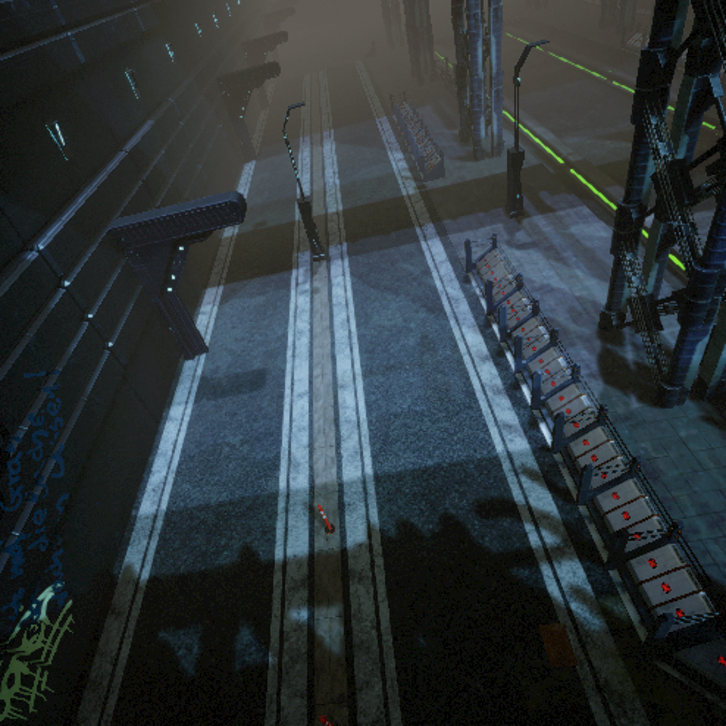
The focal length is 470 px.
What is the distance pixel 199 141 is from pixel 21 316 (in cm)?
1479

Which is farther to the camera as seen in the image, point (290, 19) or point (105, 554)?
point (290, 19)

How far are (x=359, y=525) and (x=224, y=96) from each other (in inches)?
992

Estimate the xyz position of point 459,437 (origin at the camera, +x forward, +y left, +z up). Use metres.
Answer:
(11.28, -2.22, -1.67)

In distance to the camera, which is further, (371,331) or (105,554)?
(371,331)

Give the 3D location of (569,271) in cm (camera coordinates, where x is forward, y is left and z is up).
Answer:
(1472, -638, 291)

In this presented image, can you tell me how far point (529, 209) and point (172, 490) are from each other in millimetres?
15428

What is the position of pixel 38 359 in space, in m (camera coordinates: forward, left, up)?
(8.83, 6.28, 0.09)

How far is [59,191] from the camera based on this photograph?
10.4m

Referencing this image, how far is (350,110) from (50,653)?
32.7 m

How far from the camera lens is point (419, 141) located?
2329 cm

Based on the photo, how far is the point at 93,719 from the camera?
28.3 ft

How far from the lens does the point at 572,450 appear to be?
10.2m

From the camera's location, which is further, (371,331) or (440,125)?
(440,125)

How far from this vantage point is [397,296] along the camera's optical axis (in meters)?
15.5

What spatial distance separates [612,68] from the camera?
28007 mm

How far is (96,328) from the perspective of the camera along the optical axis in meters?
10.9

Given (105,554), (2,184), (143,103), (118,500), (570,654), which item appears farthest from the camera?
(143,103)

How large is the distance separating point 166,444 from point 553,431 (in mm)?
9700

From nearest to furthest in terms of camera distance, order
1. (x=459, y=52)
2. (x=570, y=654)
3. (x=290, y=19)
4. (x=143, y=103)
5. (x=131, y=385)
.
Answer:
(x=570, y=654) < (x=131, y=385) < (x=143, y=103) < (x=459, y=52) < (x=290, y=19)

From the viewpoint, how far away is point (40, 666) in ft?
27.9

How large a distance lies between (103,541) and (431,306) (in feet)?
34.8

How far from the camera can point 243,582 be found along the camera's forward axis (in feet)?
32.2
